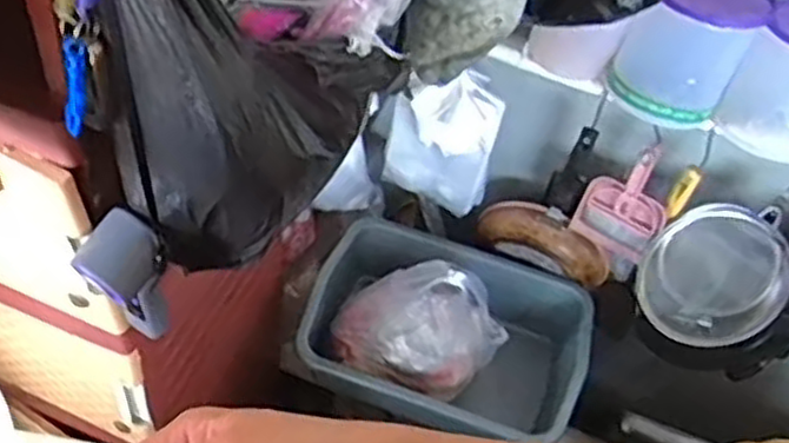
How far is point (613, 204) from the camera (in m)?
1.192
